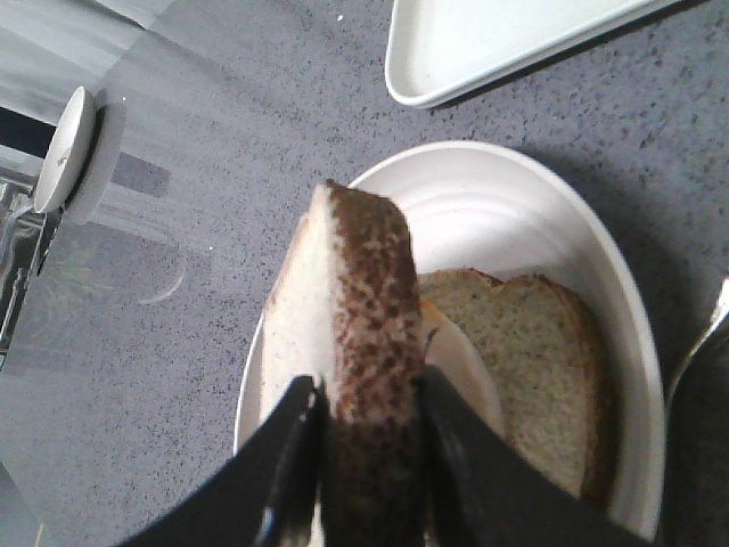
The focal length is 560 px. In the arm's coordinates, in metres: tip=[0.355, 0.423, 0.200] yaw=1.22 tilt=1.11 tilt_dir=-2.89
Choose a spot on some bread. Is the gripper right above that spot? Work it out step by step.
Bread: at (532, 331)
Where the gripper would land: (535, 440)
Error right in the picture ≈ 0.005 m
Error up in the picture ≈ 0.029 m
Picture right, in the arm's axes = (cos(yaw), sin(yaw)) = (cos(1.22), sin(1.22)) = (0.344, 0.939)
Picture up, in the arm's axes = (-sin(yaw), cos(yaw)) = (-0.939, 0.344)
Move = error right · picture right + error up · picture up = 0.005 · (0.344, 0.939) + 0.029 · (-0.939, 0.344) = (-0.026, 0.015) m
New position = tip + move = (0.355, 0.423) + (-0.026, 0.015) = (0.329, 0.438) m
Distance to move = √((-0.026)² + 0.015²) = 0.030 m
Lined up (within 0.02 m)? 0.030 ≥ 0.02, so no
